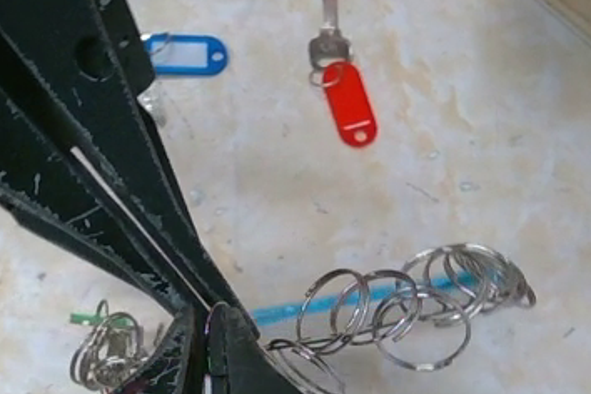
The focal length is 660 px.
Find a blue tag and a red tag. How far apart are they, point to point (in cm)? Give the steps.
Blue tag: at (181, 54), depth ≈ 35.7 cm
Red tag: at (348, 95), depth ≈ 35.4 cm
Offset in the image plane ≈ 9.4 cm
Depth offset = 35.7 - 35.4 = 0.3 cm
Straight-line distance = √(offset in the image plane² + depth offset²) = √(9.4² + 0.3²) = 9.4 cm
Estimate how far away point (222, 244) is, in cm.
34.3
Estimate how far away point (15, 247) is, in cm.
34.1
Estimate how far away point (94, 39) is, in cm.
13.3
